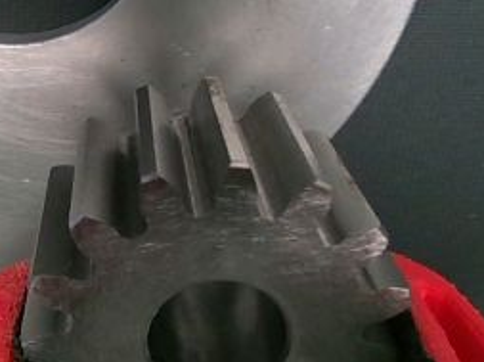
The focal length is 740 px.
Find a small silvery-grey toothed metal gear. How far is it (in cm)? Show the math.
Location: (219, 253)
Endpoints: (37, 250), (387, 318)
Span in pixels = √((387 - 37)² + (318 - 250)²) = 357 px
True span ≈ 3.8 cm
Depth = focal length · true span / span in pixels = 740 · 3.8 / 357 = 7.9 cm
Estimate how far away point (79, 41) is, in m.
0.119
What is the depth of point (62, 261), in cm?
7.7
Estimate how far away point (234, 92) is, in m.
0.122
